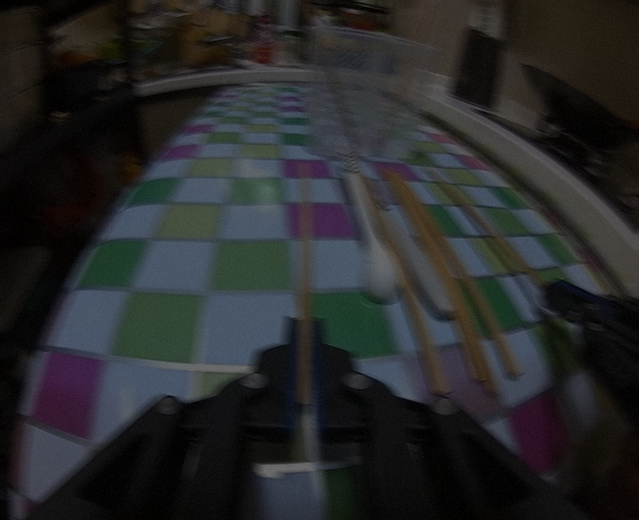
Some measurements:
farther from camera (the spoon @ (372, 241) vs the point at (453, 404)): spoon @ (372, 241)
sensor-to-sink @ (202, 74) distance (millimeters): 694
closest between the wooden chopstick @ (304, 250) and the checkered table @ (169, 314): checkered table
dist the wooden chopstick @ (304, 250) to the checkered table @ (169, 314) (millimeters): 94
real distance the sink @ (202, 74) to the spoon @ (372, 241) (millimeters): 873
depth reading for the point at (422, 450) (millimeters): 61
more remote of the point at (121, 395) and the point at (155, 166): point at (155, 166)
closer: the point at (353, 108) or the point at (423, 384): point at (423, 384)
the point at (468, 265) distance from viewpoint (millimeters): 189
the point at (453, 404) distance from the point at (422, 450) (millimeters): 16
